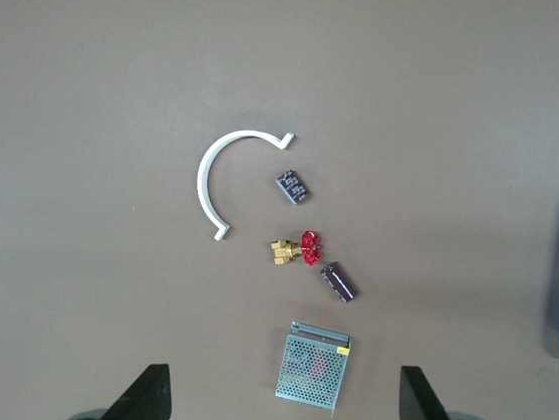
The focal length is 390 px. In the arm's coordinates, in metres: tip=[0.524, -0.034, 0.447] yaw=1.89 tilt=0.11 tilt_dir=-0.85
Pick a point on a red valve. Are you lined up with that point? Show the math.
Red valve: at (311, 246)
Spot straight below the gripper: (331, 242)
Offset right in the picture ≈ -0.027 m
Offset up in the picture ≈ -0.002 m
Picture right, in the arm's axes = (cos(yaw), sin(yaw)) = (cos(1.89), sin(1.89)) = (-0.314, 0.949)
Picture up, in the arm's axes = (-sin(yaw), cos(yaw)) = (-0.949, -0.314)
Move = offset right × picture right + offset up × picture up = -0.027 × (-0.314, 0.949) + (-0.002) × (-0.949, -0.314) = (0.010, -0.025) m
New position = tip + move = (0.524, -0.034) + (0.010, -0.025) = (0.534, -0.059) m
Length of the move = √(0.010² + (-0.025)²) = 0.027 m
Lined up (within 0.02 m)? 0.027 ≥ 0.02, so no
